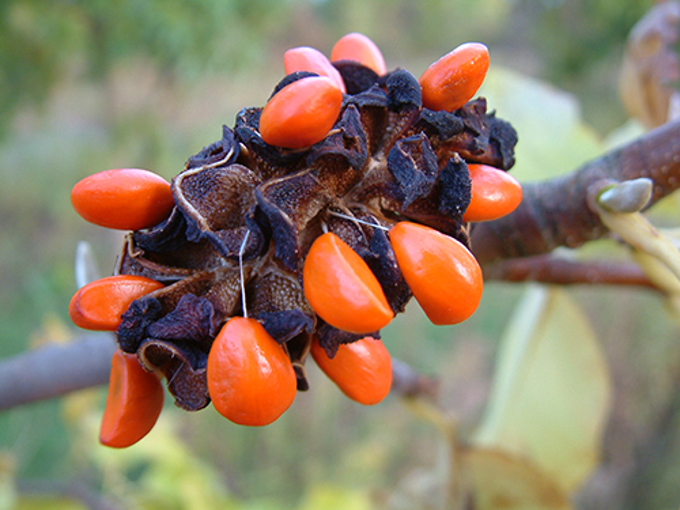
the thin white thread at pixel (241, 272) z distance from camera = 6.1 centimetres.
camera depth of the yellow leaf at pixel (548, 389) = 14.9 centimetres.
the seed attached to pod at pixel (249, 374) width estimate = 0.8 centimetres.
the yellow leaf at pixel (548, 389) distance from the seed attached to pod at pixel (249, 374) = 10.7 centimetres.
